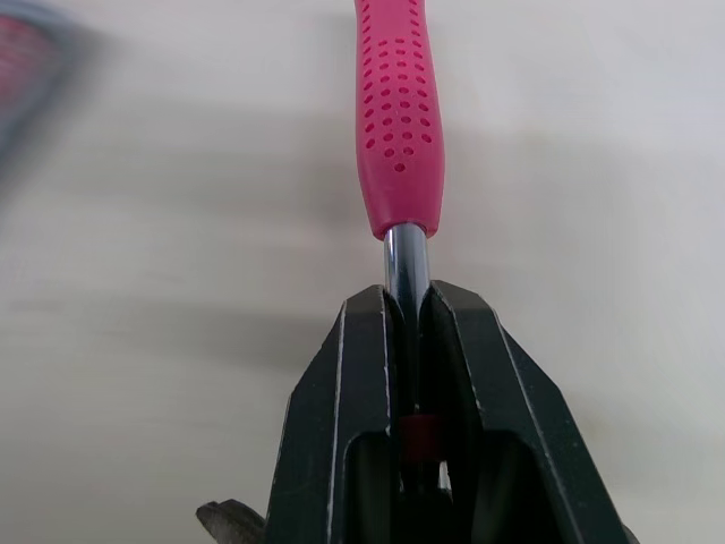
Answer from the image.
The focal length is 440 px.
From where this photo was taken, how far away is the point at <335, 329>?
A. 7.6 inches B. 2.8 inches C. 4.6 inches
B
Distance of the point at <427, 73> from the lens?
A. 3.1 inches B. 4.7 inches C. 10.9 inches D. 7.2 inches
B
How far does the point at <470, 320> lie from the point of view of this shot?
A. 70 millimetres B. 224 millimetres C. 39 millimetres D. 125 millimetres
A
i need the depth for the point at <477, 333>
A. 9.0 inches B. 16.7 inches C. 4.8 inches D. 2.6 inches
D
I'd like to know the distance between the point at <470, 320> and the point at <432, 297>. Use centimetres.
1.4 centimetres.
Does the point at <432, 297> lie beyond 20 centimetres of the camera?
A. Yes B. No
B
